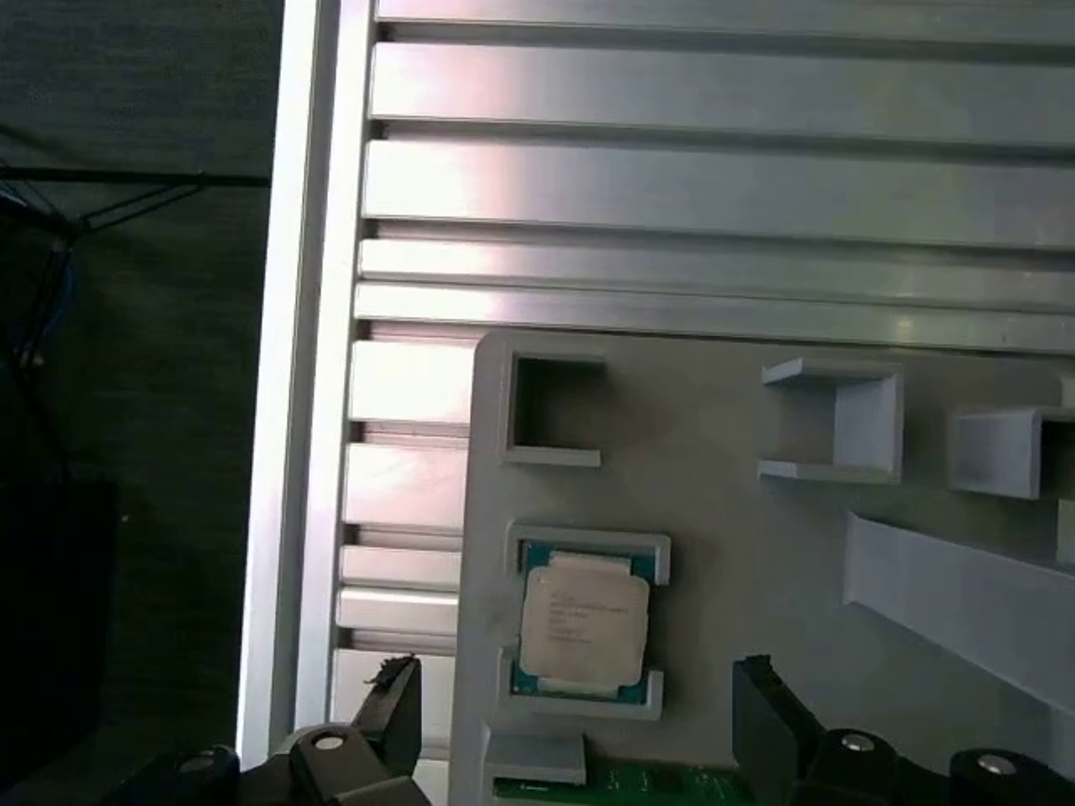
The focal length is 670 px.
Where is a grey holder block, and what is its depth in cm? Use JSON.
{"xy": [837, 423], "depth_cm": 24.5}
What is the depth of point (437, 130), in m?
0.27
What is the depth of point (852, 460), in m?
0.23
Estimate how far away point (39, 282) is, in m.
1.05
